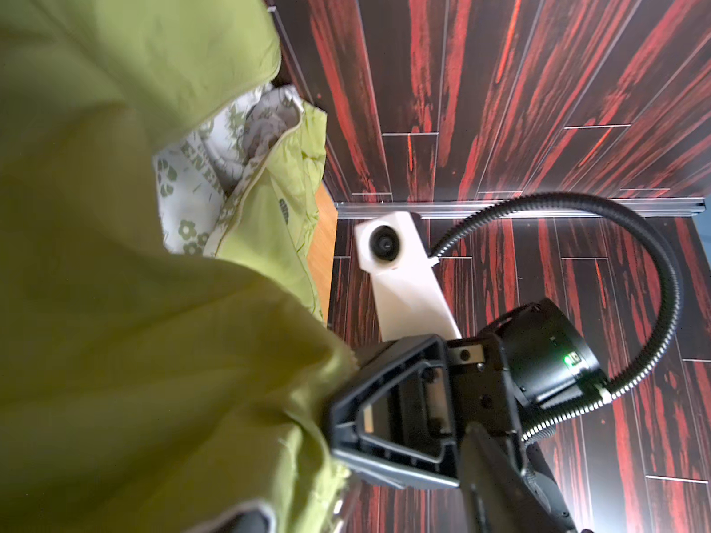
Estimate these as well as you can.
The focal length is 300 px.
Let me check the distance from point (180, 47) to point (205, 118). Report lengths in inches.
2.0
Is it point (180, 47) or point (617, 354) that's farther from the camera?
point (617, 354)
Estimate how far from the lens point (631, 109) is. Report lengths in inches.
18.4
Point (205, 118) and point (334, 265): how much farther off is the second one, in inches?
22.9
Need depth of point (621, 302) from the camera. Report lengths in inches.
26.5
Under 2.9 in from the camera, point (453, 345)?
No.
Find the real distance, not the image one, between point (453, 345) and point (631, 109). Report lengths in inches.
22.7
